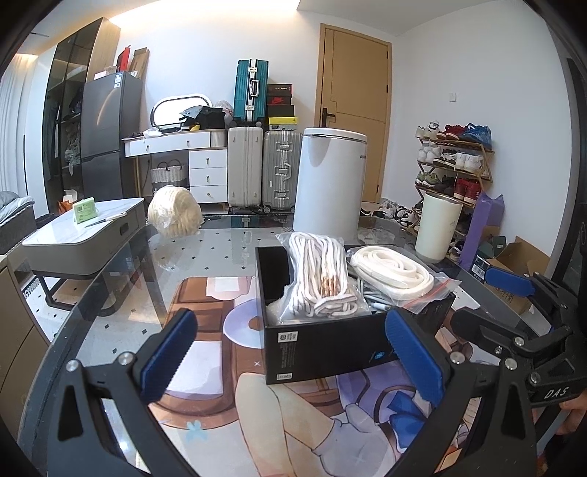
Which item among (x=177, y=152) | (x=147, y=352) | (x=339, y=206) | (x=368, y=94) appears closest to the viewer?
(x=147, y=352)

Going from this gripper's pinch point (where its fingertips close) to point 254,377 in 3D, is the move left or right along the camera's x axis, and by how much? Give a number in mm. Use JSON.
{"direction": "left", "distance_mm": 33}

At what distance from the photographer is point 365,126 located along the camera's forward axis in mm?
2271

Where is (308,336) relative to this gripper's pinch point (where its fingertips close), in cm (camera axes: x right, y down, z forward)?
(1.1, 2.8, 1.3)

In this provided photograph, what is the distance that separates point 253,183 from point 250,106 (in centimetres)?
68.5

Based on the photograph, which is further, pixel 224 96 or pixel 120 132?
pixel 224 96

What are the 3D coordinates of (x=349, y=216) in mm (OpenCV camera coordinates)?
(117, -56, 452)

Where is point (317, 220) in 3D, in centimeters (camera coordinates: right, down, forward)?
(5.1, -4.8, 45.0)

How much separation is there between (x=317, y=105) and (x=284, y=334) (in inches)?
98.60

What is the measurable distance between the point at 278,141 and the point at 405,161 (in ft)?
4.613

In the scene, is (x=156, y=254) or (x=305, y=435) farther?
(x=156, y=254)

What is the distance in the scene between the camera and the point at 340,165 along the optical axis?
0.396m

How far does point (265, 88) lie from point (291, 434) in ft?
6.886

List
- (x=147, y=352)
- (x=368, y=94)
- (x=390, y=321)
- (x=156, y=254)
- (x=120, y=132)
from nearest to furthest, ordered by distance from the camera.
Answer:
(x=147, y=352) → (x=390, y=321) → (x=156, y=254) → (x=120, y=132) → (x=368, y=94)

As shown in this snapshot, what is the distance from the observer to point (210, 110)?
162.5 cm

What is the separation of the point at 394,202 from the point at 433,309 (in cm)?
251.5

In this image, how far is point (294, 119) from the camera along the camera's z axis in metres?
1.801

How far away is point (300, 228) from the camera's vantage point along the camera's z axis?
0.480m

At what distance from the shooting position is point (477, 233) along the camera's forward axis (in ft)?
3.598

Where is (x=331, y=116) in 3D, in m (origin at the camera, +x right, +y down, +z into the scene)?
(0.431, -1.402, 2.171)

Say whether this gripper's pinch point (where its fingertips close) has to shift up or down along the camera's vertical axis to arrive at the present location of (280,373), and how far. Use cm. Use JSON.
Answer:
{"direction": "down", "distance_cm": 6.8}

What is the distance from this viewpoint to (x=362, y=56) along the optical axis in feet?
6.084

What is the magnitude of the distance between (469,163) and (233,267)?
1601 millimetres

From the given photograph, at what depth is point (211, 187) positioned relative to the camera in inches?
73.13

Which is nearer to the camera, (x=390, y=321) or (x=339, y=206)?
(x=390, y=321)

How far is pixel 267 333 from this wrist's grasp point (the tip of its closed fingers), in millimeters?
28

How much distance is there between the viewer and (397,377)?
171 millimetres
